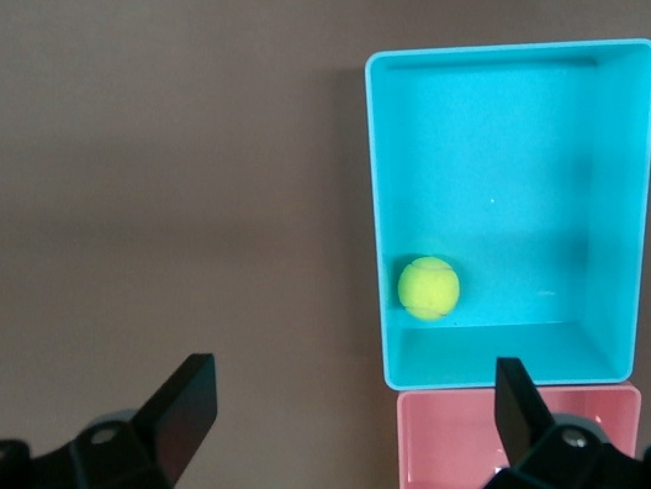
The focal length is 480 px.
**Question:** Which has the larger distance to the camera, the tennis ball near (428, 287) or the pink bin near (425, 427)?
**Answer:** The pink bin

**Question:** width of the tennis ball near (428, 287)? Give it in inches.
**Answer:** 2.6 inches

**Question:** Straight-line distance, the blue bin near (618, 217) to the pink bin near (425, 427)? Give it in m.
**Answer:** 0.347 metres

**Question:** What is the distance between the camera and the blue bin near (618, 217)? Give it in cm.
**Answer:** 45.7 centimetres

